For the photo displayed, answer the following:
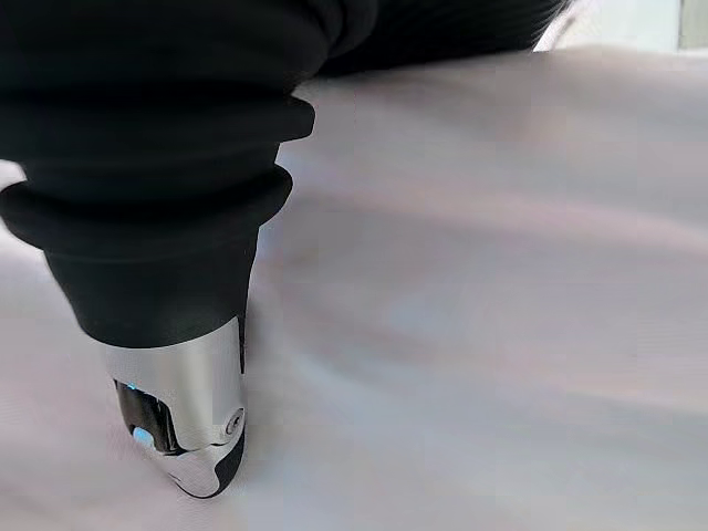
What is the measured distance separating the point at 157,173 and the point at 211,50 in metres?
0.03

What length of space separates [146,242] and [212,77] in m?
0.04

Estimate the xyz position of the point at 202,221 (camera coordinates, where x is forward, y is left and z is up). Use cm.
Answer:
(9.9, 3.9, 1.7)

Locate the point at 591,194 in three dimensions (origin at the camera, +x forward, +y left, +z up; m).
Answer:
(0.154, -0.111, 0.039)

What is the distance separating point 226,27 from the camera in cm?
7.2

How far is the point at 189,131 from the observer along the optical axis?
83 mm

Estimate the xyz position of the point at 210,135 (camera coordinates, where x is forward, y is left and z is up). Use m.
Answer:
(0.086, 0.032, 0.037)

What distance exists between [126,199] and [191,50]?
4.2 cm

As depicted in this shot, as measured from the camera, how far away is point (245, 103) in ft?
0.29

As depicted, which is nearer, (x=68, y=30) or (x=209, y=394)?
(x=68, y=30)

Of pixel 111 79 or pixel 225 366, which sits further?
pixel 225 366

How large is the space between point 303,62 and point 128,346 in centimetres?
10.6

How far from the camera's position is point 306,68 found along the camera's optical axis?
0.10m

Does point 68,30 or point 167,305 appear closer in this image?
point 68,30

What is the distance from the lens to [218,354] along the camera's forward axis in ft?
0.40

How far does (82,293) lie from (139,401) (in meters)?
0.04

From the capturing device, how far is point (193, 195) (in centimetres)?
9.7

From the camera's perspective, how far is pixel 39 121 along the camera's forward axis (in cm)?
9.4

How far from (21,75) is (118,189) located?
0.107ft

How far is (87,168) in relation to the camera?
0.09 metres

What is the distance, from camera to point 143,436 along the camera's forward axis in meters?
0.14
